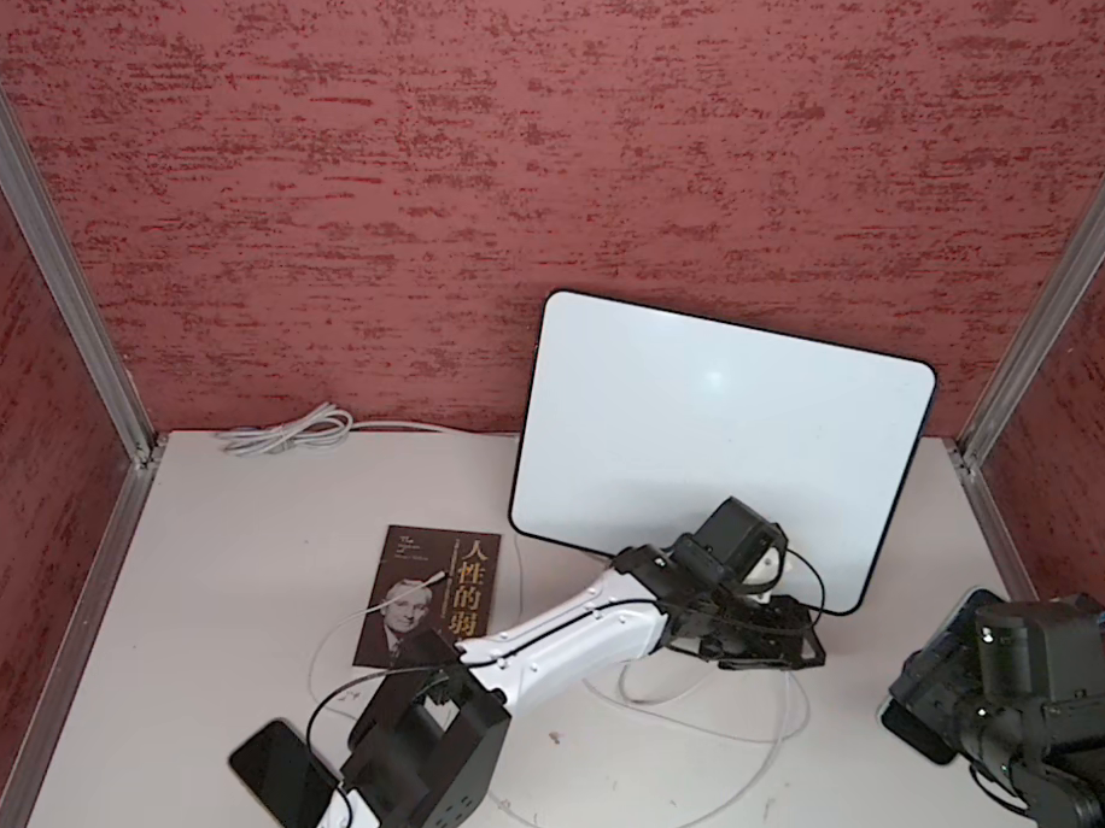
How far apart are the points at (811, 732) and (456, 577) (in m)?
0.442
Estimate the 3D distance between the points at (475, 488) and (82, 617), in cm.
52.9
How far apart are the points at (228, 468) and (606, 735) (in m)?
0.631
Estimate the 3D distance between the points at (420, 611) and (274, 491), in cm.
30.4
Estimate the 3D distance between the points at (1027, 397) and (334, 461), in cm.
94.5
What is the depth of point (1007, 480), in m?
1.210
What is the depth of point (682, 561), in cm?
77.1
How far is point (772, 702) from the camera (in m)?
0.994
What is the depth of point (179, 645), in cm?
102.1
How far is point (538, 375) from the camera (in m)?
0.984
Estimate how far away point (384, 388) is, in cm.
120.9
